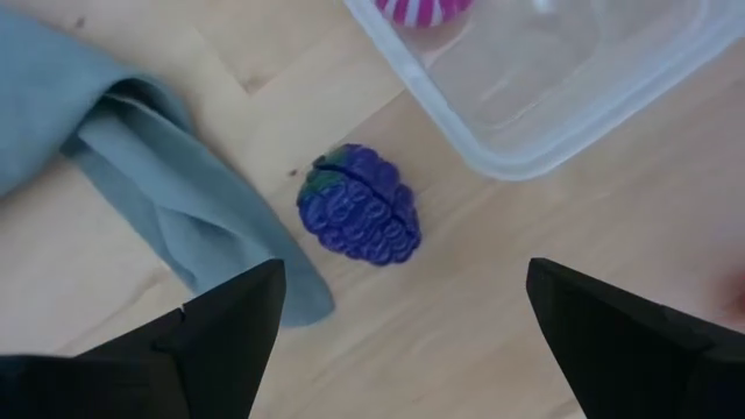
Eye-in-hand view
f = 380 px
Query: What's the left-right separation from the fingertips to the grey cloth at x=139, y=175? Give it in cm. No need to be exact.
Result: 12 cm left or so.
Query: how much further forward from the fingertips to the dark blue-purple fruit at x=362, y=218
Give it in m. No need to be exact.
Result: Roughly 0.05 m ahead of the tips.
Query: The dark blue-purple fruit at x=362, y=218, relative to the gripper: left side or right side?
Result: The answer is left.
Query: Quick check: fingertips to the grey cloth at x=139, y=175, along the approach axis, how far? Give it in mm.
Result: Estimated 77 mm.
